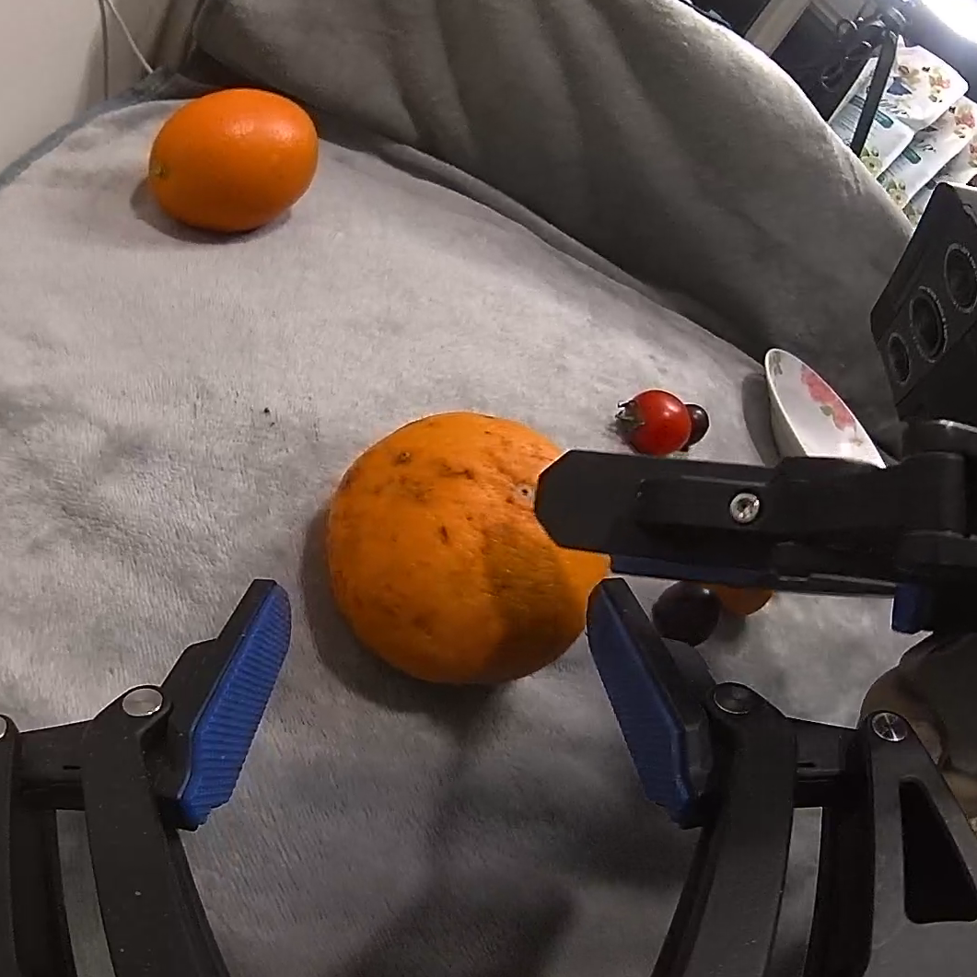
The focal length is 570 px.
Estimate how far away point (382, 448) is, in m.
0.139
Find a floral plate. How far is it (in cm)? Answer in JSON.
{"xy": [809, 420], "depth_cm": 39.1}
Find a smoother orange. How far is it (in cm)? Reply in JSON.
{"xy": [232, 158], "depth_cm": 18.9}
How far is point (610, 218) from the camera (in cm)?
35.7
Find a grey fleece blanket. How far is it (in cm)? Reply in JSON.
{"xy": [67, 420], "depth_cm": 13.5}
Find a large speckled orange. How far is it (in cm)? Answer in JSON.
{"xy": [463, 547], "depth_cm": 11.7}
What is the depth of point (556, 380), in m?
0.261
